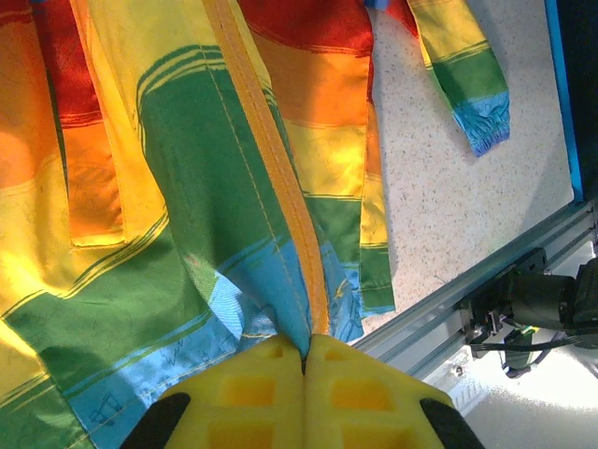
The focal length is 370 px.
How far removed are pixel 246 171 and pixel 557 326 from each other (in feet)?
1.395

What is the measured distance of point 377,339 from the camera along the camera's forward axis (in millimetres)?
322

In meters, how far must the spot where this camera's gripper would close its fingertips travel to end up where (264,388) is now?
0.024

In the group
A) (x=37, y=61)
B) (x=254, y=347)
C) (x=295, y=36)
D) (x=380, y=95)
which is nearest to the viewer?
(x=254, y=347)

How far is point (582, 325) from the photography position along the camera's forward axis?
0.354 meters

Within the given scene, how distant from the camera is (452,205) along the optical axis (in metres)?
0.390

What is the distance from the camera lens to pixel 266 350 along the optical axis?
0.081 m

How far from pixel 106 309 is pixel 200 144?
0.470 feet

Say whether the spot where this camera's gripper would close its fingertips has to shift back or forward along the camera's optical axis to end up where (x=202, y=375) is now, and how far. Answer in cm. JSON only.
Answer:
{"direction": "back", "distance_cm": 2.2}

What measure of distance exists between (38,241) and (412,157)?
307 mm

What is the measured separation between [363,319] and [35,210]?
24.7 centimetres

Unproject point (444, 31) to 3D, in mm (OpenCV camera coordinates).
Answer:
(148, -196, 367)

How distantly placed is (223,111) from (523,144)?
517 millimetres

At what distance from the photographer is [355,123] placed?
291 mm

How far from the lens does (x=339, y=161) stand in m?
0.286

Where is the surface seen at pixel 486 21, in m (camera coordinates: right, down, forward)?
(0.231, -0.250, 0.444)

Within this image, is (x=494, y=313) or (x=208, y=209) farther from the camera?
(x=494, y=313)

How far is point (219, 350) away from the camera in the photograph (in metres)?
0.221

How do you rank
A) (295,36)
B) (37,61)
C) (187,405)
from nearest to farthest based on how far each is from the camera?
(187,405) < (37,61) < (295,36)

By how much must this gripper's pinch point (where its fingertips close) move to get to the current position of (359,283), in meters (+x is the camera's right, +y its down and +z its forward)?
(0.047, 0.014, 0.198)

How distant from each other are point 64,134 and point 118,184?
3.6 centimetres

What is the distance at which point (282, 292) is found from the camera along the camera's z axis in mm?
86

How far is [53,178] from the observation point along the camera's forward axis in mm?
185

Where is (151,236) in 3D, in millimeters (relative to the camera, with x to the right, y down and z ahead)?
(-82, 7, 202)

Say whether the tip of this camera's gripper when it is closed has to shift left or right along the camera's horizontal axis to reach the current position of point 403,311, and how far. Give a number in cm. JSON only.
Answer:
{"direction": "right", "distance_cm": 9.7}

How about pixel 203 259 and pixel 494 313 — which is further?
pixel 494 313
